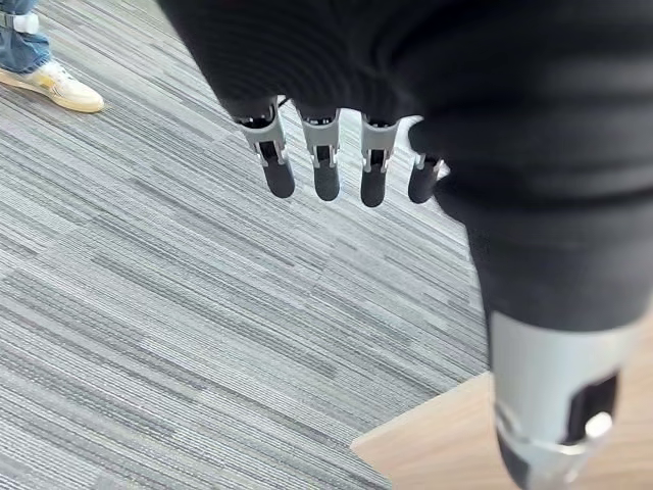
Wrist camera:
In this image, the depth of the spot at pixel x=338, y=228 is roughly 1.147 m.
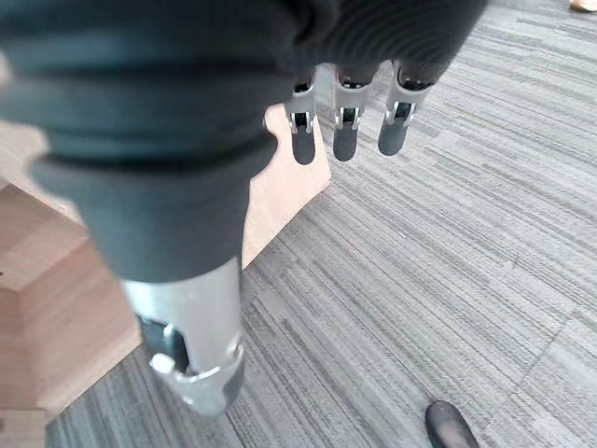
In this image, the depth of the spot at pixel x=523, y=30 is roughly 0.954 m.
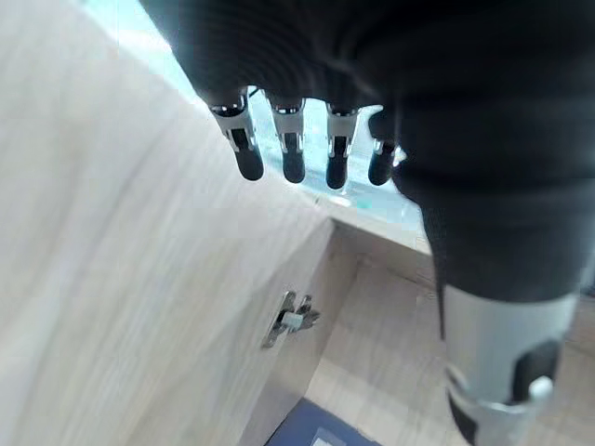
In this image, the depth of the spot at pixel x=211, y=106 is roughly 0.114 m.
